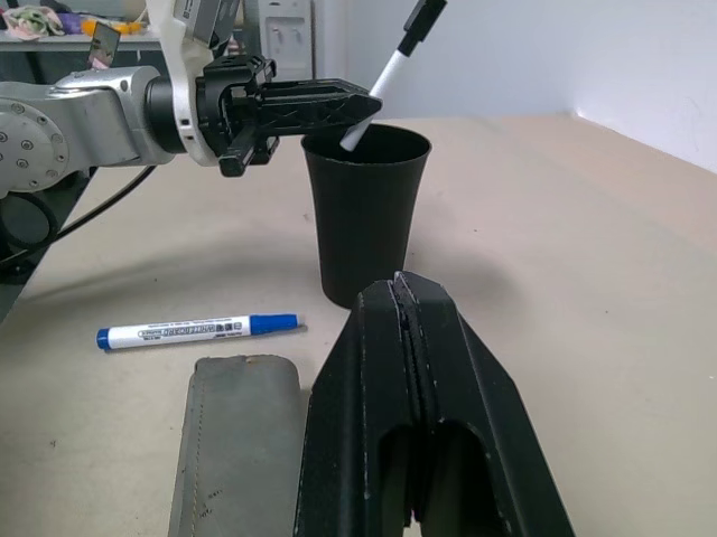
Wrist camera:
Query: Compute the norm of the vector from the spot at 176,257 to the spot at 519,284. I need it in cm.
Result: Roughly 28.8 cm
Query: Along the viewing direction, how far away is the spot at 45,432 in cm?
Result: Roughly 23.7 cm
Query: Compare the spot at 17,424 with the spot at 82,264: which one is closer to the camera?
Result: The spot at 17,424
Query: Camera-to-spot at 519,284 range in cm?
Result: Roughly 35.6 cm
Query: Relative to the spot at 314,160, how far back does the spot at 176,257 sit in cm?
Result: Roughly 10.4 cm
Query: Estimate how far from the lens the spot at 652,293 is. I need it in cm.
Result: Roughly 34.9 cm
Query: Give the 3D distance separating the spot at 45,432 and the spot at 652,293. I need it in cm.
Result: Roughly 42.4 cm
